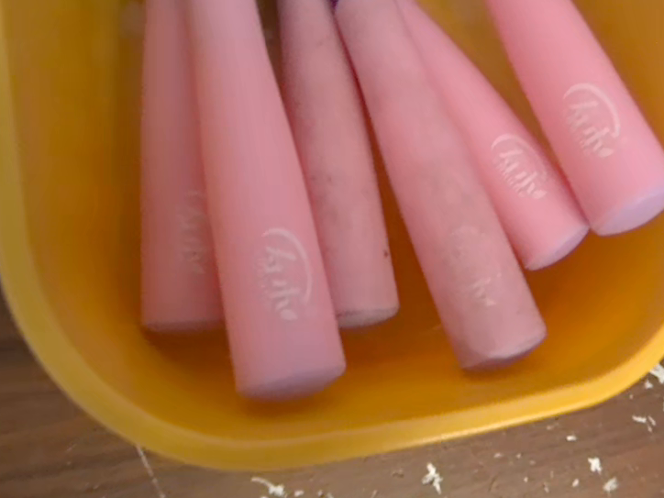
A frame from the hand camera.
1. For this image, is the spot at <465, 447> less than 510 mm away from the camera? True or false?
True
2. For this image, is the spot at <179, 106> less than 75 mm away from the camera? True or false?
False
3. For this image, is the spot at <323, 272> less than 100 mm away from the camera? True or false?
False
4. For this image, is the spot at <658, 462> less than 500 mm away from the camera? True or false?
True
